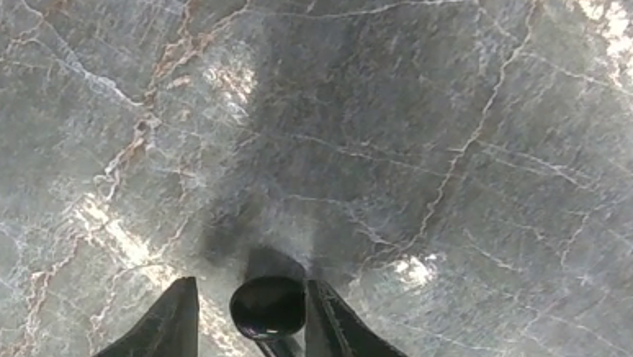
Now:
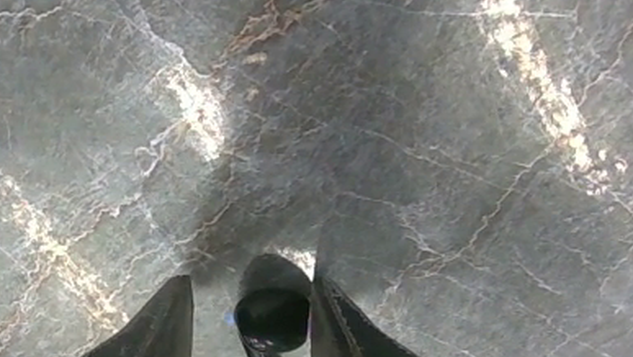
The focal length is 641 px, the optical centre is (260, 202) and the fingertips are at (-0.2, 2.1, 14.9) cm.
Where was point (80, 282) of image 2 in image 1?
[73, 302]
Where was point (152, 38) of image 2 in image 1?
[86, 75]
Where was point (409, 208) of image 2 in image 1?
[354, 204]
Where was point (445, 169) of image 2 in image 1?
[381, 163]
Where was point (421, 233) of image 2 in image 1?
[371, 226]
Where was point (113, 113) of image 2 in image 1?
[67, 148]
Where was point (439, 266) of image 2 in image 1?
[395, 255]
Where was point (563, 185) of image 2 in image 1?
[501, 165]
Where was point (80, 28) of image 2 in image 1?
[23, 75]
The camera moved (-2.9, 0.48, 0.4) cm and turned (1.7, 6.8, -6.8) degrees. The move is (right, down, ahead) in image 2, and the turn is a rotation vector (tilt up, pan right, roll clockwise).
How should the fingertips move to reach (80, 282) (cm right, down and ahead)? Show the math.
Match in image 1: (73, 302)
Lens distortion: small
With the camera's turn undone = (73, 302) rotated by (-1.7, -6.8, 6.8) degrees = (-26, 298)
Shift in x = -26 - 80 = -106 px
Pixels from centre = -26 - 260 = -286 px
Depth = (focal length * move right - pixels from centre * move ahead) / shift = (641 * (-2.9) - (-286) * 0.4) / (-106) = (-1858.9 - (-114.4)) / (-106) = -1744.5 / (-106) = 16.5 cm
Right of the camera = (x - centre x) * depth / focal length = (80 - 260) * 16.5 / 641 = -4.6 cm
Down from the camera = (y - centre y) * depth / focal length = (282 - 202) * 16.5 / 641 = 2.1 cm
From the fingertips = (right, down, depth) - fingertips = (-4.6, 2.1, 16.5) - (-0.2, 2.1, 14.9) = (-4.4, 0.0, 1.6) cm
If I closed now, would that point be between the fingertips? maybe
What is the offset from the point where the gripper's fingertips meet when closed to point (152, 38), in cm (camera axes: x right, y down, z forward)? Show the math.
Match in image 1: (86, 75)
Lens distortion: small
With the camera's turn undone = (86, 75) rotated by (-1.7, -6.8, 6.8) degrees = (19, 65)
Shift in x = 19 - 152 = -133 px
Pixels from centre = 19 - 260 = -241 px
Depth = (focal length * move right - pixels from centre * move ahead) / shift = (641 * (-2.9) - (-241) * 0.4) / (-133) = (-1858.9 - (-96.4)) / (-133) = -1762.5 / (-133) = 13.3 cm
Right of the camera = (x - centre x) * depth / focal length = (152 - 260) * 13.3 / 641 = -2.2 cm
Down from the camera = (y - centre y) * depth / focal length = (38 - 202) * 13.3 / 641 = -3.4 cm
From the fingertips = (right, down, depth) - fingertips = (-2.2, -3.4, 13.3) - (-0.2, 2.1, 14.9) = (-2.0, -5.5, -1.6) cm
If I closed now, would that point be between the fingertips? no
